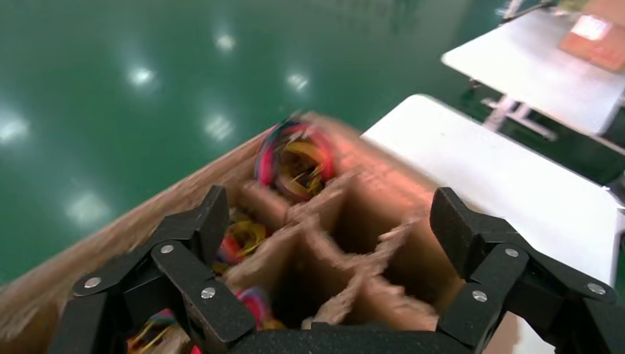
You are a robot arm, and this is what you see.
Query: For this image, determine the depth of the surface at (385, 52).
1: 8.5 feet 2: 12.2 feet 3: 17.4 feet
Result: 1
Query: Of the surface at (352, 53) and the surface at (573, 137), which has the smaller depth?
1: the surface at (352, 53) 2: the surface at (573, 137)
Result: 2
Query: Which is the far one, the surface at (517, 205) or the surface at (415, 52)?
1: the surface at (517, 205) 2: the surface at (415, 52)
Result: 2
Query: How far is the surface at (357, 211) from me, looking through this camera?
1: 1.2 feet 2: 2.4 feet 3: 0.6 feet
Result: 1
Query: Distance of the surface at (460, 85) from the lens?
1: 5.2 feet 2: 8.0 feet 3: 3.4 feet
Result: 2
